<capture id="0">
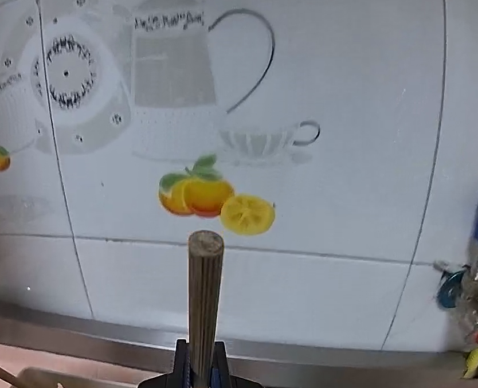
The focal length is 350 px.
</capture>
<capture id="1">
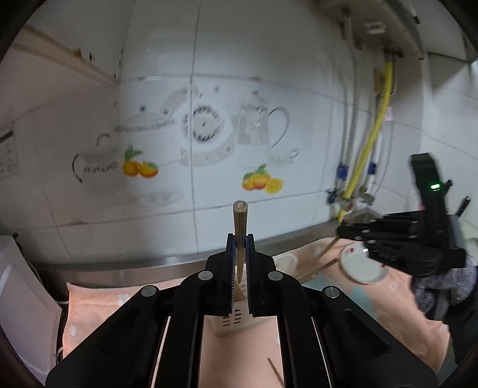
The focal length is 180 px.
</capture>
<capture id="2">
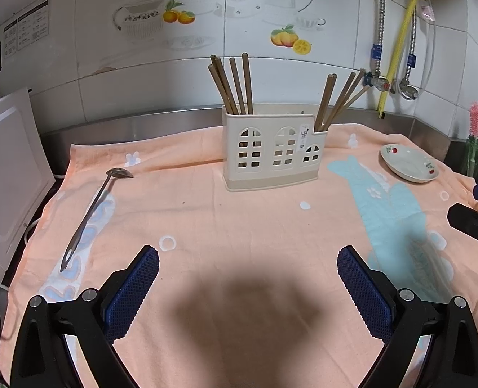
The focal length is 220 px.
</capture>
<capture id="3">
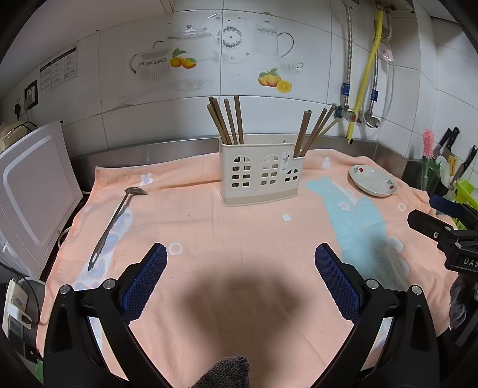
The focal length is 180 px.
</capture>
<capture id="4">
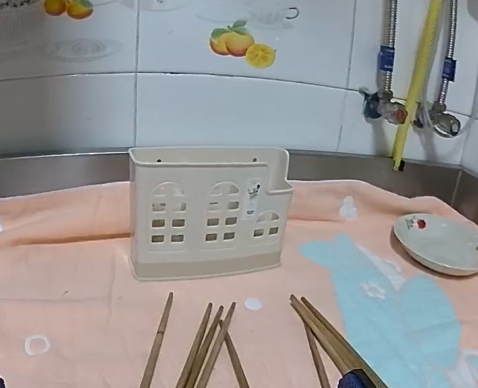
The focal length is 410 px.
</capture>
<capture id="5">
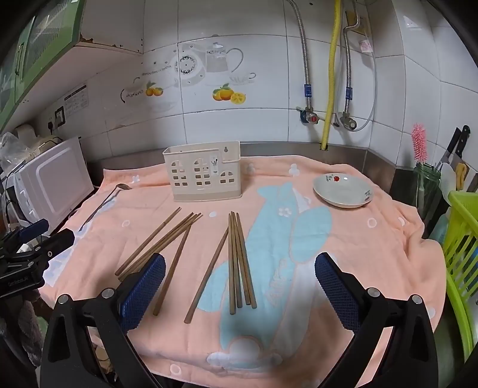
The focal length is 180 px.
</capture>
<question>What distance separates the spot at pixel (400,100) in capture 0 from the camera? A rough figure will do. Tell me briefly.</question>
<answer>I'd say 249 millimetres.</answer>
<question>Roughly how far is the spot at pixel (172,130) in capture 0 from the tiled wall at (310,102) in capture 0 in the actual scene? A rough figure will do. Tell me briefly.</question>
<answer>Roughly 110 millimetres in a straight line.</answer>
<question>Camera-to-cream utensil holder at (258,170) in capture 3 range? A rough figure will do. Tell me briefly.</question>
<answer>Approximately 377 millimetres.</answer>
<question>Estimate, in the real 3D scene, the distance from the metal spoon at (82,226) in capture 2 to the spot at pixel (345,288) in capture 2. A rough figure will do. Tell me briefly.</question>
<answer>Estimated: 404 millimetres.</answer>
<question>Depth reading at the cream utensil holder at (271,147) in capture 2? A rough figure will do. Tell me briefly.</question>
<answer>Around 363 millimetres.</answer>
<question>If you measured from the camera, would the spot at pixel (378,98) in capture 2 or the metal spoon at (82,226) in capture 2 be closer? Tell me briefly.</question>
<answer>The metal spoon at (82,226) in capture 2 is nearer.</answer>
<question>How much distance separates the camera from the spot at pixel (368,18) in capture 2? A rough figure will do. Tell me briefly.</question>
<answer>358 millimetres from the camera.</answer>
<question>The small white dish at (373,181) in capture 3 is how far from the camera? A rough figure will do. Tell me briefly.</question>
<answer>About 522 millimetres from the camera.</answer>
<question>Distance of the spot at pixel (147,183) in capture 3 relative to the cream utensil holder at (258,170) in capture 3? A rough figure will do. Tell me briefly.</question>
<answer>Best guess: 303 millimetres.</answer>
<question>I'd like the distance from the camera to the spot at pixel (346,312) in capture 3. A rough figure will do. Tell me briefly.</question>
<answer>62 millimetres.</answer>
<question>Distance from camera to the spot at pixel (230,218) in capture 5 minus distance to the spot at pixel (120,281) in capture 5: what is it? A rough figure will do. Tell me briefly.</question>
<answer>by 153 millimetres</answer>
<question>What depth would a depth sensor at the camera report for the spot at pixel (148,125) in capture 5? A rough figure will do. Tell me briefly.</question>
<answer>536 millimetres from the camera.</answer>
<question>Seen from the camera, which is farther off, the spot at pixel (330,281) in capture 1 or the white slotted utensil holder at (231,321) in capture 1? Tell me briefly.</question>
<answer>The spot at pixel (330,281) in capture 1 is deeper.</answer>
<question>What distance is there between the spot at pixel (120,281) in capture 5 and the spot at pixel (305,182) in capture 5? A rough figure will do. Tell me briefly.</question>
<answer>It comes to 555 millimetres.</answer>
